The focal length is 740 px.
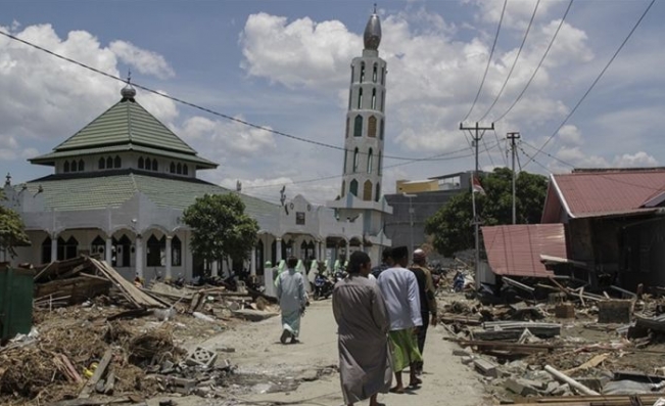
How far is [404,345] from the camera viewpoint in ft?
29.8

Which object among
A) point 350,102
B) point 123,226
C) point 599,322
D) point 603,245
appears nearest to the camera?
point 599,322

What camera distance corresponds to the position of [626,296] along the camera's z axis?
21258 mm

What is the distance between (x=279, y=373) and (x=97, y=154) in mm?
34001

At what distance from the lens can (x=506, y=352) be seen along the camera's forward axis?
1246cm

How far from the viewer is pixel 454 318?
18933 mm

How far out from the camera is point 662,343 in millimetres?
12588

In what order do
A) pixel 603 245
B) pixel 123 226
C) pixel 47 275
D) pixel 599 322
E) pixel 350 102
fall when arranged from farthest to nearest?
pixel 350 102 → pixel 123 226 → pixel 603 245 → pixel 47 275 → pixel 599 322

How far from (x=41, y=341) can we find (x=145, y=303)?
9.40 meters

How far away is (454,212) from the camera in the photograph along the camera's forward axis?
54337mm

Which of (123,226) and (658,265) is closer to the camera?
(658,265)

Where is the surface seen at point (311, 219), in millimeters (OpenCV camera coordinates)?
(-1341, 1022, 46031)

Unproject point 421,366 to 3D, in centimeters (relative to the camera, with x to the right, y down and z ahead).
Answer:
(121, 222, 998)

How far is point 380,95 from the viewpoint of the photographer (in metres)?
63.0

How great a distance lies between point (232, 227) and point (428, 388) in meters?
25.4

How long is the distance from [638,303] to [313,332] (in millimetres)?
8488

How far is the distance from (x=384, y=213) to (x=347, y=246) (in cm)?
1534

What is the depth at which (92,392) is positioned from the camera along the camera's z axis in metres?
8.81

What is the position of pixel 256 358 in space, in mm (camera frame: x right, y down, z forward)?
(-1286, 2641, 12522)

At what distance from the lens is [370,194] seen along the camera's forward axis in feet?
211

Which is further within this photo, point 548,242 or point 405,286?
point 548,242

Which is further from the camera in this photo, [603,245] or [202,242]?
[202,242]

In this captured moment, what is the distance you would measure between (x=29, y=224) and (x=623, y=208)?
2592cm
